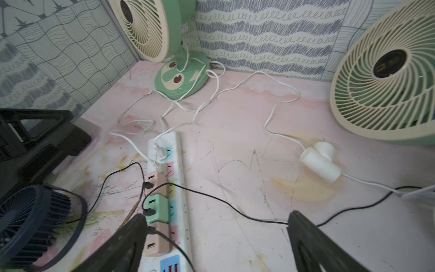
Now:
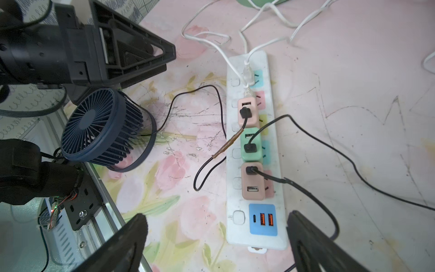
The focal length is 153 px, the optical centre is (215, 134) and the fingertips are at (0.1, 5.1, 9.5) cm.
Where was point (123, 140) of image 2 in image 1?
[44, 233]
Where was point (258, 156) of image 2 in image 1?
[156, 217]
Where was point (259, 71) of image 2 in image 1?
[170, 147]
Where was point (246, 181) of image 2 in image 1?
[147, 241]
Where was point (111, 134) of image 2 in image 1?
[28, 231]
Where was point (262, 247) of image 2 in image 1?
out of view
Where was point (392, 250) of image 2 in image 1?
[262, 263]
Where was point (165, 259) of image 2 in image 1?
out of view
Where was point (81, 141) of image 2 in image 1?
out of view
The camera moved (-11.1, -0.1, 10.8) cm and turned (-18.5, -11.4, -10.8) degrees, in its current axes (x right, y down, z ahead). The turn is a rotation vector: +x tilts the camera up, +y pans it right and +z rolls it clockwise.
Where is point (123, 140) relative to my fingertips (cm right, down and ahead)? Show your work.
Match in image 1: (44, 233)
Lens distortion: small
Corrected for the turn = (44, 233) rotated by (18.5, 11.4, 10.8) degrees = (105, 142)
Disparity in x = 105 - 123 = -18 px
Pixels from centre = 105 - 215 = -110 px
Depth = (focal length * move right - pixels from centre * move ahead) / disparity = (153 * (-11.1) - (-110) * 10.8) / (-18) = (-1698.3 - (-1188)) / (-18) = -510.3 / (-18) = 28.4 cm
Right of the camera = (x - centre x) * depth / focal length = (123 - 215) * 28.4 / 153 = -17.1 cm
Down from the camera = (y - centre y) * depth / focal length = (140 - 134) * 28.4 / 153 = 1.1 cm
Offset = (right, down, depth) - fingertips = (-17.1, 1.1, 28.4) - (0.1, 5.1, 9.5) = (-17.2, -4.0, 18.9) cm
Between the fingers? no
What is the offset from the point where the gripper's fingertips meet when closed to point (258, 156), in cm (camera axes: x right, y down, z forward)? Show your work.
Match in image 1: (156, 217)
Lens distortion: small
Corrected for the turn = (156, 217) rotated by (18.5, 11.4, 10.8) degrees = (185, 151)
Disparity in x = 185 - 258 = -73 px
Pixels from centre = 185 - 215 = -30 px
Depth = (focal length * move right - pixels from centre * move ahead) / disparity = (153 * (-11.1) - (-30) * 10.8) / (-73) = (-1698.3 - (-324)) / (-73) = -1374.3 / (-73) = 18.8 cm
Right of the camera = (x - centre x) * depth / focal length = (258 - 215) * 18.8 / 153 = 5.3 cm
Down from the camera = (y - centre y) * depth / focal length = (156 - 134) * 18.8 / 153 = 2.7 cm
Offset = (right, down, depth) - fingertips = (5.3, 2.7, 18.8) - (0.1, 5.1, 9.5) = (5.2, -2.4, 9.3) cm
Between the fingers? no
